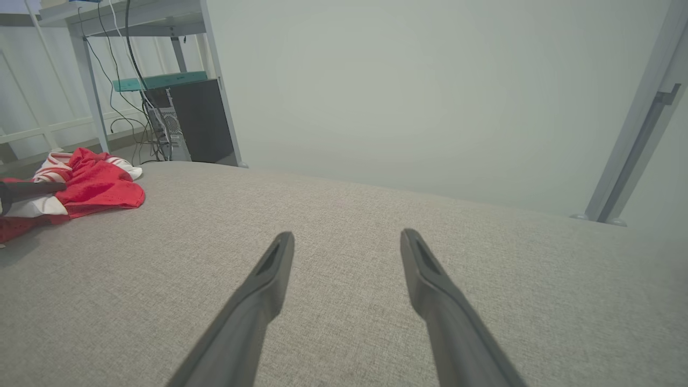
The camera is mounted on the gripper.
Is the garment at (86, 185) or is the spot at pixel (377, 255) the farther one from the camera? Format: JSON
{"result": "garment at (86, 185)"}
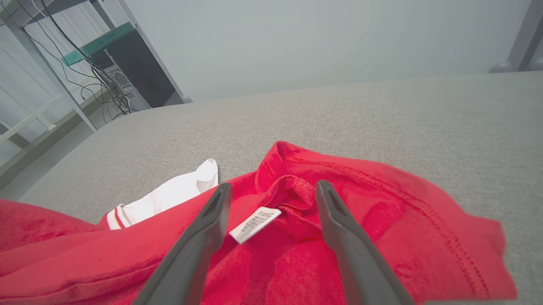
Is the spot at pixel (97, 174) or is the garment at (382, 220) the farther one from the camera? Format: JSON
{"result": "spot at pixel (97, 174)"}
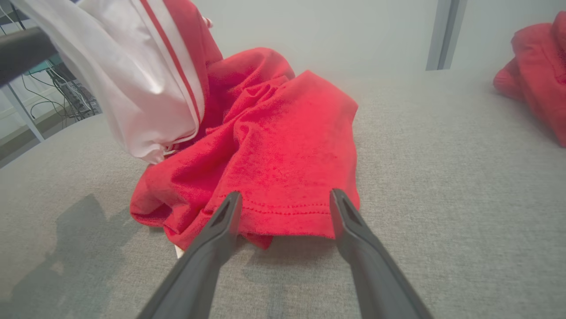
Is the red hem at (283, 208) or is the spot at pixel (101, 187) the farther one from the camera? Format: JSON
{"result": "spot at pixel (101, 187)"}
